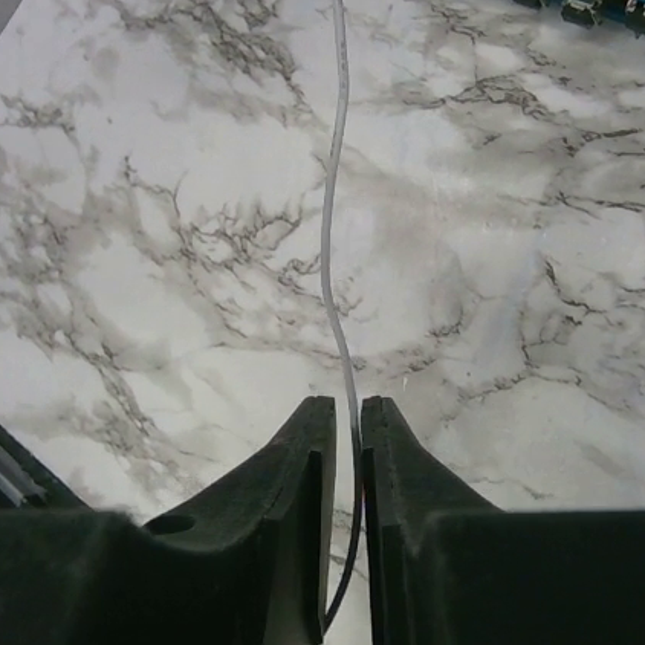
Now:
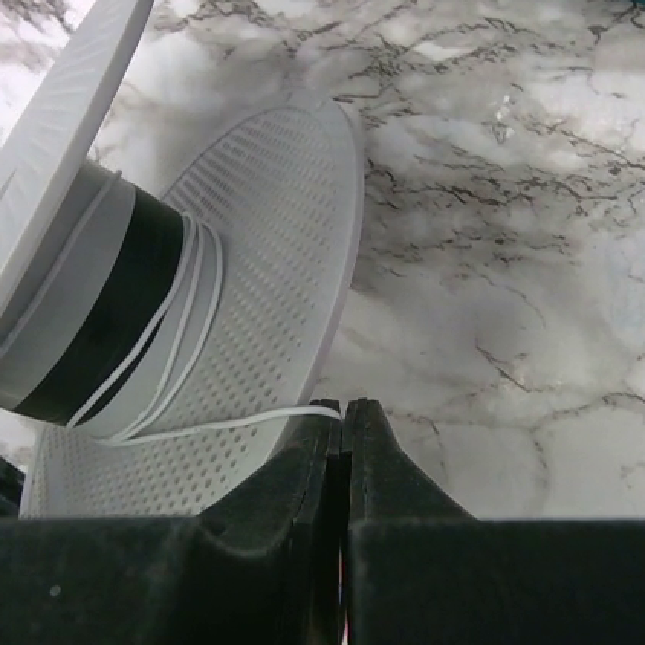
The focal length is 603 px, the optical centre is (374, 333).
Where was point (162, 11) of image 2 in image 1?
[415, 87]
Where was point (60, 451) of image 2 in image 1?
hidden
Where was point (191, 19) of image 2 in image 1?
[450, 100]
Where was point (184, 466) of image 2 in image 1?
hidden
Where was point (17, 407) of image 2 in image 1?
moved
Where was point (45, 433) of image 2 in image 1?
hidden
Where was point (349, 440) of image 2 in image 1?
on the gripper
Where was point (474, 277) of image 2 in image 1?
out of view
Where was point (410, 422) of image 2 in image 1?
out of view
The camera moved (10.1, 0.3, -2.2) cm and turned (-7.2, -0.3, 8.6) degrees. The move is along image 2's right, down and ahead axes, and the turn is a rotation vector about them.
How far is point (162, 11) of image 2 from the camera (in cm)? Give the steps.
Same point in image 1: (415, 87)
Lens distortion: small
Corrected for the turn = (415, 87) rotated by (7.2, 0.3, -8.6) degrees = (375, -10)
Parallax in x = 375 − 162 = 213 px
Pixels from centre = 375 − 374 = 1 px
Depth = (focal length × move right − pixels from centre × move ahead) ÷ parallax = (603 × 10.1 − 1 × (-2.2)) ÷ 213 = (6090.3 − (-2.2)) ÷ 213 = 6092.5 ÷ 213 = 28.6 cm
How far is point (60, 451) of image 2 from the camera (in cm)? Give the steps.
Same point in image 1: hidden, so can't triangulate
Depth ≈ 21.3 cm
